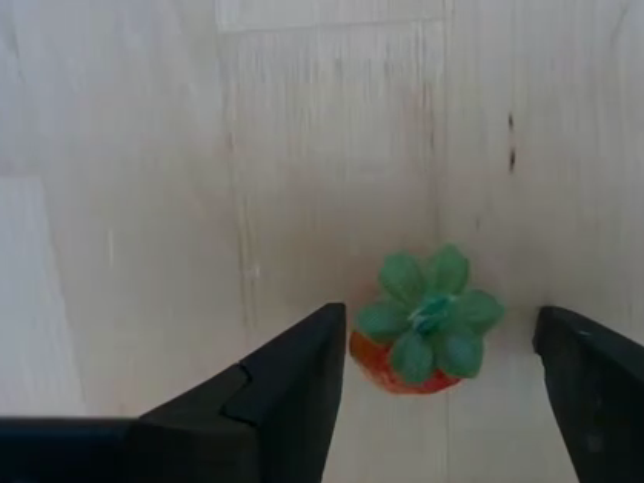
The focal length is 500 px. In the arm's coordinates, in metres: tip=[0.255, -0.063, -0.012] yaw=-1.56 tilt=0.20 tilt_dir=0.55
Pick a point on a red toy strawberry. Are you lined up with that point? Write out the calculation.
Red toy strawberry: at (417, 337)
Where the gripper would land: (434, 328)
Error right in the image: about -0.004 m
Error up in the image: about 0.002 m
Image right, in the arm's axes = (cos(yaw), sin(yaw)) = (cos(-1.56), sin(-1.56)) = (0.011, -1.000)
Image up, in the arm's axes = (-sin(yaw), cos(yaw)) = (1.000, 0.011)
Move = error right * image right + error up * image up = -0.004 * (0.011, -1.000) + 0.002 * (1.000, 0.011) = (0.002, 0.004) m
Target = tip + move = (0.255, -0.063) + (0.002, 0.004) = (0.257, -0.059) m
Length of the move = sqrt(0.002^2 + 0.004^2) = 0.004 m
Lined up (within 0.02 m)? 0.004 < 0.02, so yes
